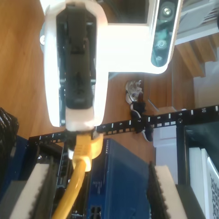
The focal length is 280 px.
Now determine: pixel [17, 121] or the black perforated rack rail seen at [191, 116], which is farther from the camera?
pixel [17, 121]
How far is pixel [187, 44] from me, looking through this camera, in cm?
391.4 centimeters
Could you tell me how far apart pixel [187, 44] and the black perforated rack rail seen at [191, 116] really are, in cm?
361.9 centimeters
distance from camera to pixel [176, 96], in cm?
356.8 centimeters
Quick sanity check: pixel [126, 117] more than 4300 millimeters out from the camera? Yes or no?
no
